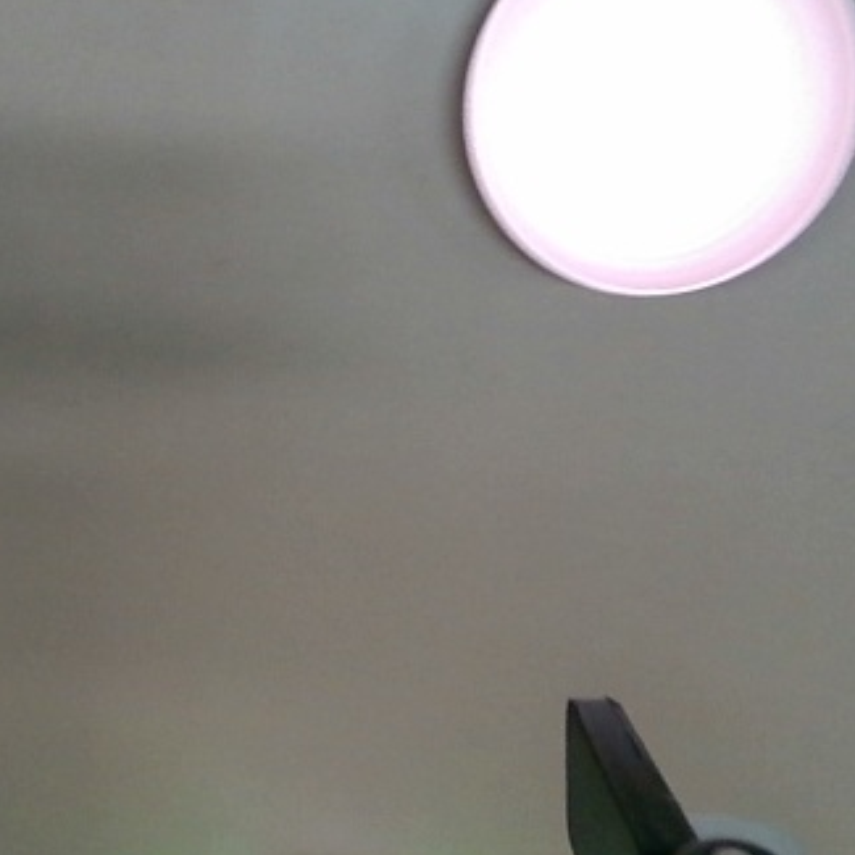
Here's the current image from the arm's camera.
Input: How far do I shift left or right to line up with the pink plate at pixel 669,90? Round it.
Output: It comes to 0.19 meters right.
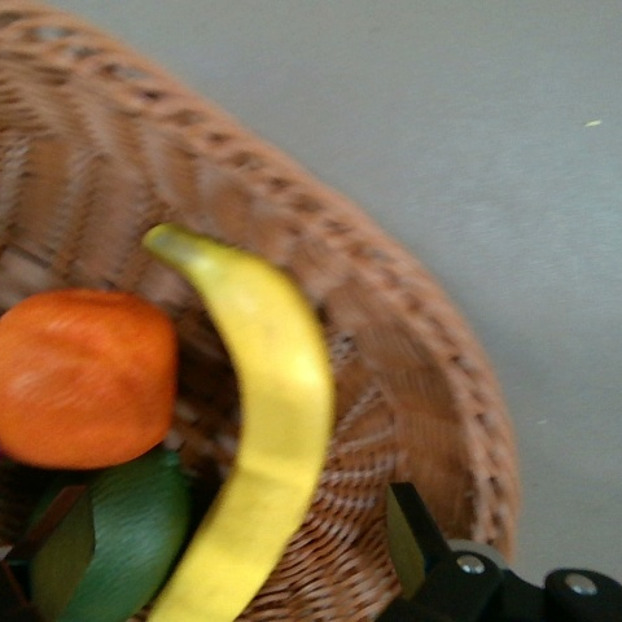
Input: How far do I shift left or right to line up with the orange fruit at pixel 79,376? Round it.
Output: It comes to 0.06 meters left.
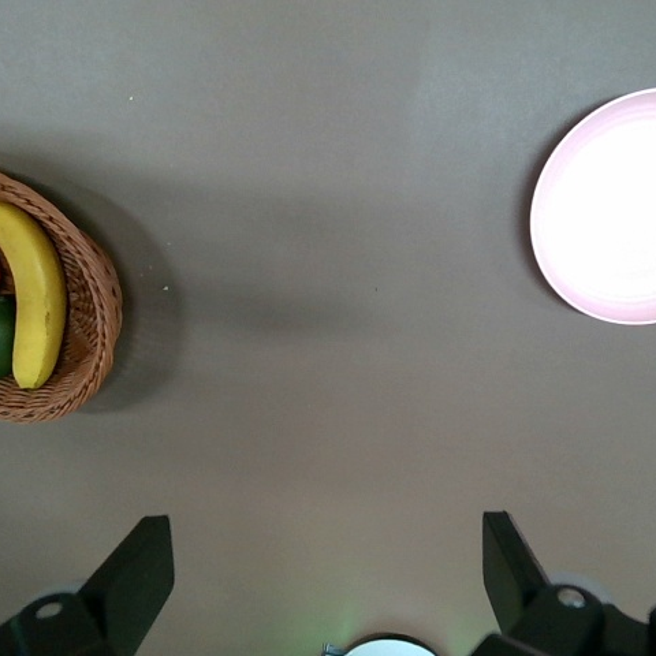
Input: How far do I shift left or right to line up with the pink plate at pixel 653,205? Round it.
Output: It comes to 0.27 meters right.
